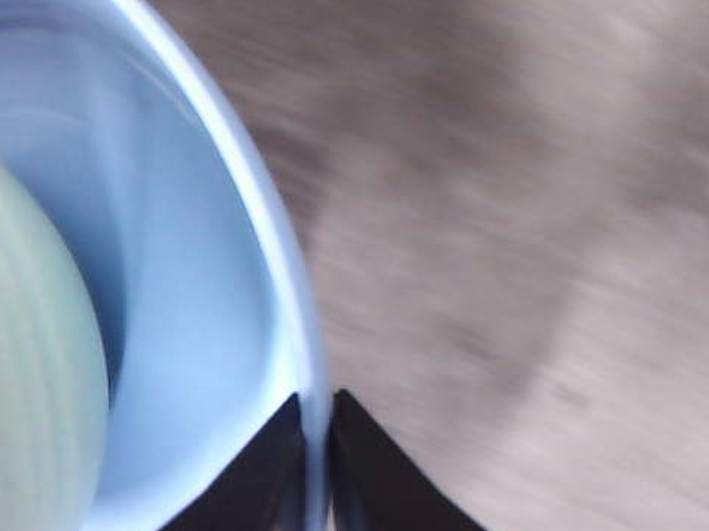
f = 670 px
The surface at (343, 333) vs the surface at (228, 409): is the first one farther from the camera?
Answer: yes
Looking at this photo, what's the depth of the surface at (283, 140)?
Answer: 0.177 m
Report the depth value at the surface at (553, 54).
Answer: 0.149 m
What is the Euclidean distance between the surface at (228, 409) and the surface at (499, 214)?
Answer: 0.076 m
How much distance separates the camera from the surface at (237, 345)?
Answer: 0.138 m
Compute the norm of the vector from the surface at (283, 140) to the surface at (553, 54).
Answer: 0.069 m
